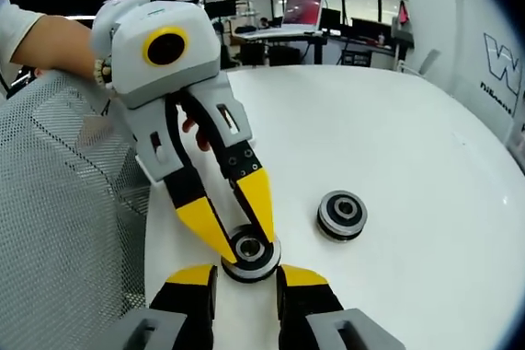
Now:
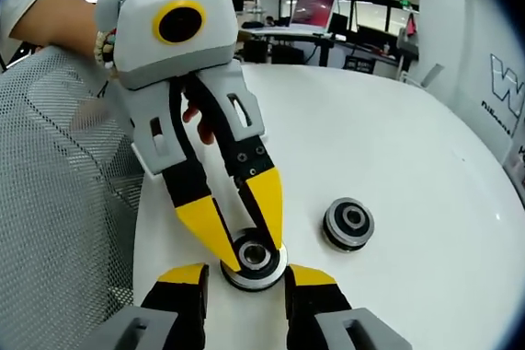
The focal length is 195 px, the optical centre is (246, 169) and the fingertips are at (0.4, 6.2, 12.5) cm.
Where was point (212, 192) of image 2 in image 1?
[208, 193]
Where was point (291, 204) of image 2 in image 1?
[285, 200]
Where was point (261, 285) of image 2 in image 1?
[256, 275]
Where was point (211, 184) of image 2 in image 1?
[209, 187]
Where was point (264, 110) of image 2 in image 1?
[254, 115]
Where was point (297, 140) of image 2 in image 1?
[290, 139]
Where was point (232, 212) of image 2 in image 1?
[230, 211]
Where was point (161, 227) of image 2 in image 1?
[168, 230]
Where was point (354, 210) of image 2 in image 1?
[345, 201]
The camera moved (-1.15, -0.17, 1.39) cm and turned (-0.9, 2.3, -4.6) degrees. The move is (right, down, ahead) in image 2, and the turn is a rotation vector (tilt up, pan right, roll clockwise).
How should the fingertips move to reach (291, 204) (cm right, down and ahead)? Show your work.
Match in image 1: (285, 200)
Lens distortion: small
With the camera's turn undone = (285, 200) rotated by (0.9, -2.3, 4.6) degrees = (274, 199)
Disparity in x = 274 - 291 = -17 px
Pixels from centre = 274 - 246 = 28 px
Depth = (focal length · move right - pixels from centre · move ahead) / disparity = (195 · (-1.15) - 28 · 1.39) / (-17) = (-224.25 - 38.92) / (-17) = -263.17 / (-17) = 15.5 cm
Right of the camera = (x - centre x) · depth / focal length = (291 - 246) · 15.5 / 195 = 3.6 cm
Down from the camera = (y - centre y) · depth / focal length = (204 - 169) · 15.5 / 195 = 2.8 cm
From the fingertips = (right, down, depth) - fingertips = (3.6, 2.8, 15.5) - (0.4, 6.2, 12.5) = (3.2, -3.4, 3.0) cm
Between the fingers? no
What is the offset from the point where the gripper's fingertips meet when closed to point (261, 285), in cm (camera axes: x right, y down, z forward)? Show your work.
Match in image 1: (256, 275)
Lens distortion: large, but it mostly cancels out here
With the camera's turn undone = (256, 275) rotated by (0.9, -2.3, 4.6) degrees = (240, 271)
Disparity in x = 240 - 261 = -21 px
Pixels from centre = 240 - 246 = -6 px
Depth = (focal length · move right - pixels from centre · move ahead) / disparity = (195 · (-1.15) - (-6) · 1.39) / (-21) = (-224.25 - (-8.34)) / (-21) = -215.91 / (-21) = 10.3 cm
Right of the camera ≈ 0.9 cm
Down from the camera ≈ 7.0 cm
From the fingertips = (right, down, depth) - fingertips = (0.9, 7.0, 10.3) - (0.4, 6.2, 12.5) = (0.5, 0.8, -2.2) cm
Between the fingers? yes
